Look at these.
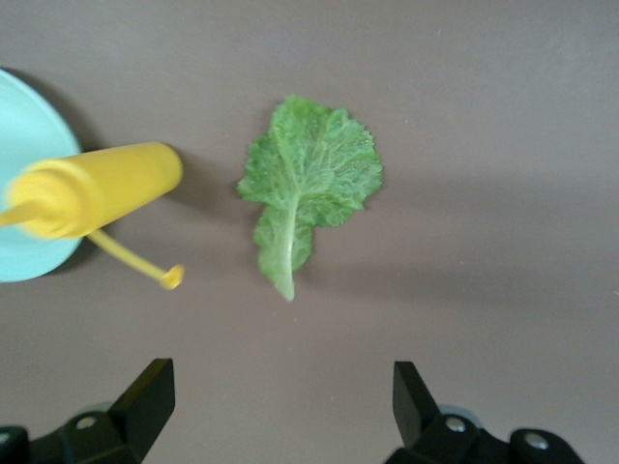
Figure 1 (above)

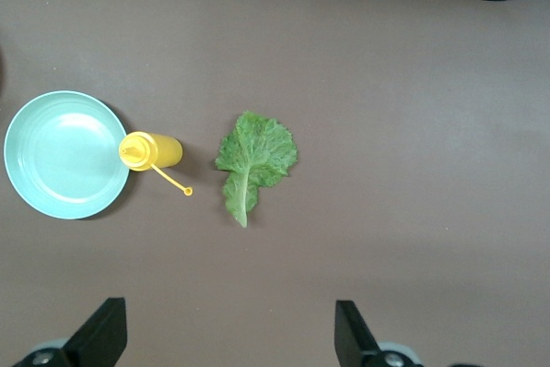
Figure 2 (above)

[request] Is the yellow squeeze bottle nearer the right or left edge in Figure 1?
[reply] left
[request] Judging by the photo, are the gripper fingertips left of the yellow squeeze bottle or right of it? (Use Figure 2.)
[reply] right
